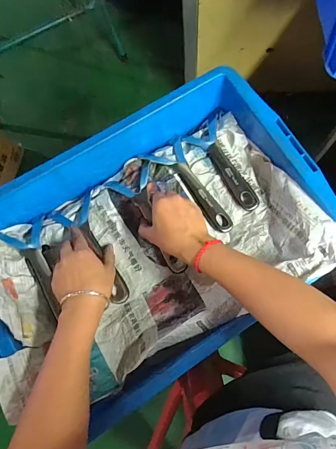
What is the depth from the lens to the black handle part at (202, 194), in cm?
55.2
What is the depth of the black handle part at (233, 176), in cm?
55.9
